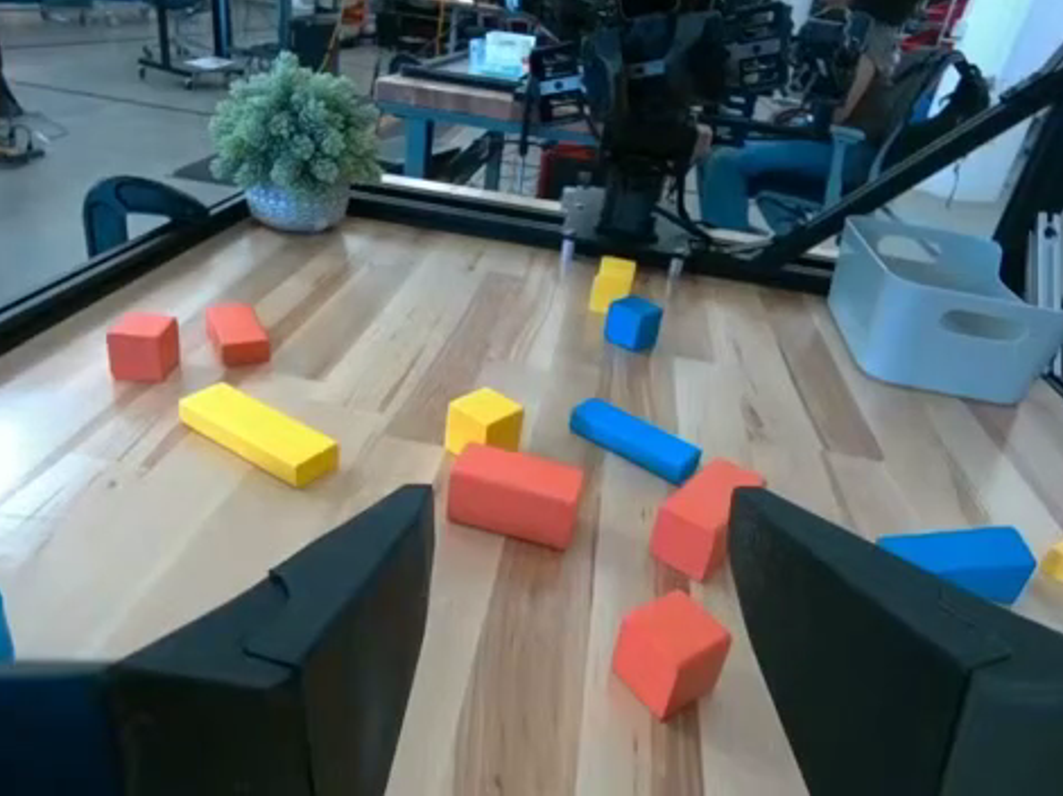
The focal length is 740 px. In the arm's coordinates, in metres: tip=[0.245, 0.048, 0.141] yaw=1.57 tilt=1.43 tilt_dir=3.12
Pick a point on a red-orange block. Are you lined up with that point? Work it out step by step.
Red-orange block: at (670, 650)
Where the gripper would land, going straight down: below the picture
Error right in the picture ≈ 0.058 m
Error up in the picture ≈ 0.104 m
Picture right, in the arm's axes = (cos(yaw), sin(yaw)) = (cos(1.57), sin(1.57)) = (0.001, 1.000)
Picture up, in the arm's axes = (-sin(yaw), cos(yaw)) = (-1.000, 0.001)
Move = error right × picture right + error up × picture up = 0.058 × (0.001, 1.000) + 0.104 × (-1.000, 0.001) = (-0.104, 0.058) m
Target = tip + move = (0.245, 0.048) + (-0.104, 0.058) = (0.141, 0.106) m
Length of the move = √((-0.104)² + 0.058²) = 0.119 m
Lined up (within 0.02 m)? 0.119 ≥ 0.02, so no
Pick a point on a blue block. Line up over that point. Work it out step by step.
Blue block: at (600, 424)
Where the gripper would land, going straight down: below the picture
Error right in the picture ≈ 0.049 m
Error up in the picture ≈ 0.286 m
Picture right, in the arm's axes = (cos(yaw), sin(yaw)) = (cos(1.57), sin(1.57)) = (0.001, 1.000)
Picture up, in the arm's axes = (-sin(yaw), cos(yaw)) = (-1.000, 0.001)
Move = error right × picture right + error up × picture up = 0.049 × (0.001, 1.000) + 0.286 × (-1.000, 0.001) = (-0.286, 0.049) m
Target = tip + move = (0.245, 0.048) + (-0.286, 0.049) = (-0.041, 0.097) m
Length of the move = √((-0.286)² + 0.049²) = 0.290 m
Lined up before the move (within 0.02 m)? 0.290 ≥ 0.02, so no
